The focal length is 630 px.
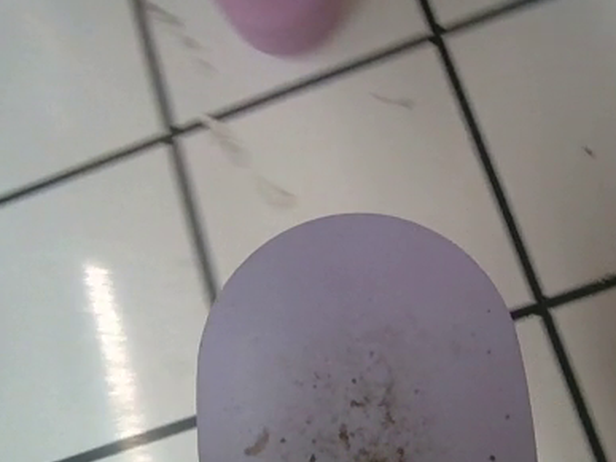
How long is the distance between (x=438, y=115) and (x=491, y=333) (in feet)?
0.495

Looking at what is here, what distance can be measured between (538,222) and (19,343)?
182 millimetres

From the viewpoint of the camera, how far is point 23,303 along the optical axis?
23.0 centimetres

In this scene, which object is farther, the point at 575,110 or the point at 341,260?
the point at 575,110

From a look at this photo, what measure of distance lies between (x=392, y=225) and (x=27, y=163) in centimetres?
20.5

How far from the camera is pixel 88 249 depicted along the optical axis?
0.754 ft

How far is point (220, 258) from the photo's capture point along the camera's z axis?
21.7 centimetres

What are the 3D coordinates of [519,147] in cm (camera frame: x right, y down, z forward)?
(6.9, -2.7, 20.2)

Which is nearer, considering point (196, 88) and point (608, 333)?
point (608, 333)

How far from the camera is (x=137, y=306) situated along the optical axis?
8.64 inches

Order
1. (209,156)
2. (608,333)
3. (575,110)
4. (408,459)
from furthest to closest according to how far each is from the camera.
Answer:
(209,156)
(575,110)
(608,333)
(408,459)

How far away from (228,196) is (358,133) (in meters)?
0.050

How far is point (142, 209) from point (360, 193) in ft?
0.256

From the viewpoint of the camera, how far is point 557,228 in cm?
19.2

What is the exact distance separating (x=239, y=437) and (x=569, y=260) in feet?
0.484

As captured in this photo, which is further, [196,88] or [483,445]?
[196,88]

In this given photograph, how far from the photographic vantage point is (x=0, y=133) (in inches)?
9.92

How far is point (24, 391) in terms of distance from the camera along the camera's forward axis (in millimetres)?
221

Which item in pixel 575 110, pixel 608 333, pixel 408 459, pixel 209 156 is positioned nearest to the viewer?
pixel 408 459

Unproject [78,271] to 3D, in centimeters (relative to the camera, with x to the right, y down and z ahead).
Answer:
(-8.0, 1.5, 22.8)

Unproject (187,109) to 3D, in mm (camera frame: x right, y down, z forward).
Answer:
(-43, -43, 235)

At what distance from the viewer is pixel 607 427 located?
0.173 m

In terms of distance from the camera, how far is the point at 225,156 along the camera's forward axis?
0.744 feet
